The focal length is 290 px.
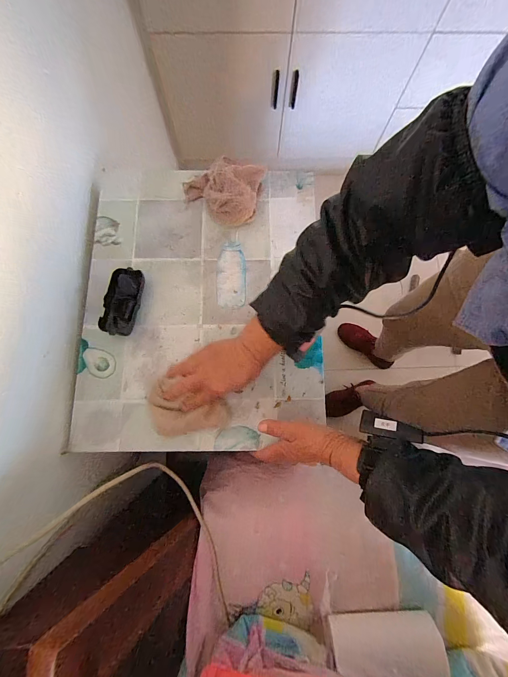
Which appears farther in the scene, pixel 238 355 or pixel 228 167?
pixel 228 167

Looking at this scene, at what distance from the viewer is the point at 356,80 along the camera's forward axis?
3.252 feet

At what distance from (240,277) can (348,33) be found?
0.924 meters

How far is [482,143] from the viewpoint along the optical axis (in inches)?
7.74

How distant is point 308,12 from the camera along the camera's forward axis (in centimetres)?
79.8

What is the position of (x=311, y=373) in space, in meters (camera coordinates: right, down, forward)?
(0.093, 0.056, 0.463)

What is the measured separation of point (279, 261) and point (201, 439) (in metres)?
0.319

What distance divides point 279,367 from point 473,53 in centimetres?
127.4

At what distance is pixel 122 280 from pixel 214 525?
1.467 feet

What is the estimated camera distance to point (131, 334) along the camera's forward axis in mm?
472

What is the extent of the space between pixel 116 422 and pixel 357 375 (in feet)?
3.049

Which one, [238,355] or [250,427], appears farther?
[250,427]

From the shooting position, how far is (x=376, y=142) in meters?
1.202

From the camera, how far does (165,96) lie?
100.7 cm

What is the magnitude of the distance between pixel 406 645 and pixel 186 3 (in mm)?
1434

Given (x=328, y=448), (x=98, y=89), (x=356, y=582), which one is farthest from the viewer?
(x=98, y=89)

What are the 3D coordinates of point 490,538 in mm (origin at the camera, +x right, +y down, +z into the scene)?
(182, 154, 222)

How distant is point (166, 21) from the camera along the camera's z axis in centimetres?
80.3

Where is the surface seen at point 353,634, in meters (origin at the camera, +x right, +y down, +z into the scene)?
(0.150, 0.446, 0.434)

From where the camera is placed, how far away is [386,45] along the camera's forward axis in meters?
0.886

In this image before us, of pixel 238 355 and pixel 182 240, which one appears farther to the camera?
pixel 182 240

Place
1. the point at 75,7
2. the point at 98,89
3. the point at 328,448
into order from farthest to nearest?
the point at 98,89 → the point at 75,7 → the point at 328,448

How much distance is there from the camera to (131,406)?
452mm
